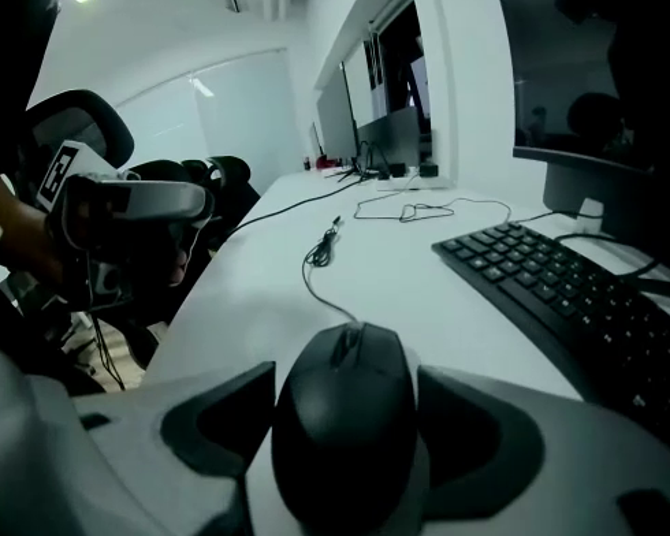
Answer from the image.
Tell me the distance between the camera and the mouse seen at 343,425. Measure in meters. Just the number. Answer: 0.076
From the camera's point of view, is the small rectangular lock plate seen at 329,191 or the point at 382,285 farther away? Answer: Small rectangular lock plate not visible.
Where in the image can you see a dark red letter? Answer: Not found.
